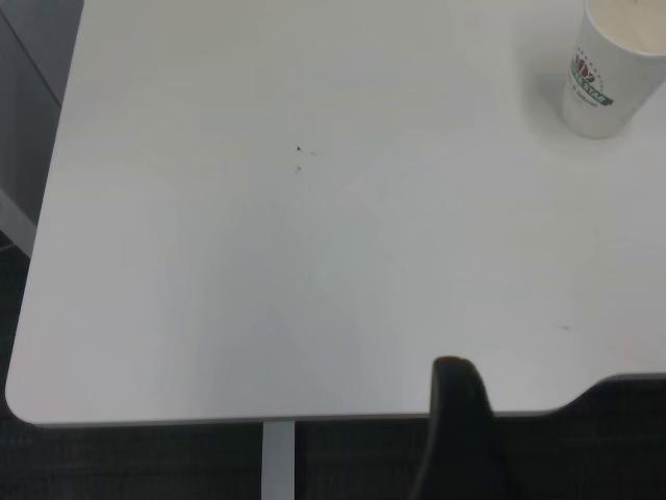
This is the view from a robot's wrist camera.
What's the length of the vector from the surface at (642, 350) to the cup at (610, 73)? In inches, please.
8.6 in
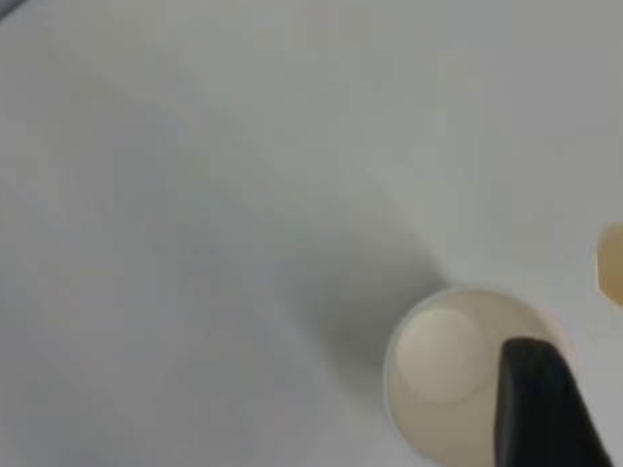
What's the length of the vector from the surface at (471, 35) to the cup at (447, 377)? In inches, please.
8.6 in
